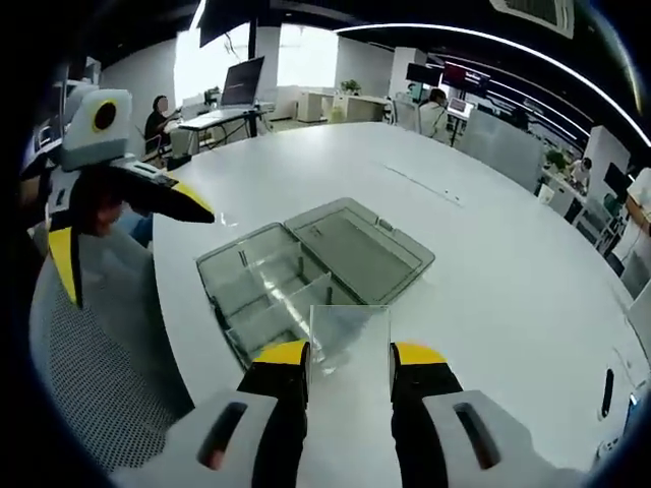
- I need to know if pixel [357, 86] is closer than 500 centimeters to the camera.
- Yep
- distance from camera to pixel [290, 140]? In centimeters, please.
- 68.6 centimeters
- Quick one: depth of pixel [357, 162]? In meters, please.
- 0.559 meters
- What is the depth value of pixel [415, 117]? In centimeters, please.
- 173.2 centimeters
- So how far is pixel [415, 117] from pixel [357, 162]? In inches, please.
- 67.1 inches
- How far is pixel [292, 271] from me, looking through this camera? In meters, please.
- 0.250 meters
